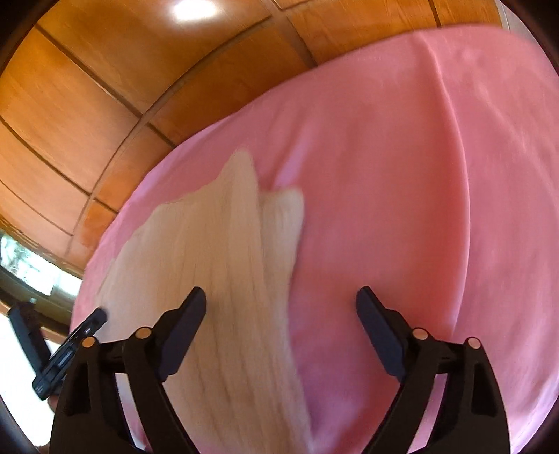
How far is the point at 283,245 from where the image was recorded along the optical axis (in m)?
0.153

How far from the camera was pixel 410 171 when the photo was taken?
13.0cm

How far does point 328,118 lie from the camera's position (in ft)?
0.680

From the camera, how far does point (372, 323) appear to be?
0.087m

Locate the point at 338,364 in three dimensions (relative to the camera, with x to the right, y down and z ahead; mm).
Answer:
(34, 73, 99)

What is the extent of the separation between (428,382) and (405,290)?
64mm

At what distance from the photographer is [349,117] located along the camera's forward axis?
0.191m

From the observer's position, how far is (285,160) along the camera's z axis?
0.212 metres

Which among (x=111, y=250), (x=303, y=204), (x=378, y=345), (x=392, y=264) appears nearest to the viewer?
(x=378, y=345)

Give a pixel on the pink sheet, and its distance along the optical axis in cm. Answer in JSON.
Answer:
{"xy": [401, 209], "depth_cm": 12.3}

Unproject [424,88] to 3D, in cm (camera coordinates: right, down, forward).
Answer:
(15.9, -15.5, 15.3)

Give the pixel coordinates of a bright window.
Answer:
(21,265)

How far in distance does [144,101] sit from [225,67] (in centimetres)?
20.0

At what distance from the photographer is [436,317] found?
0.274 feet

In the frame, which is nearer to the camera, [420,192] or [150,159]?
[420,192]

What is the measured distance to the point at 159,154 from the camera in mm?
478

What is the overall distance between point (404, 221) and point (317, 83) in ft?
0.835

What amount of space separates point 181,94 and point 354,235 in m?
0.468

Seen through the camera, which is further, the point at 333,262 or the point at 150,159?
the point at 150,159
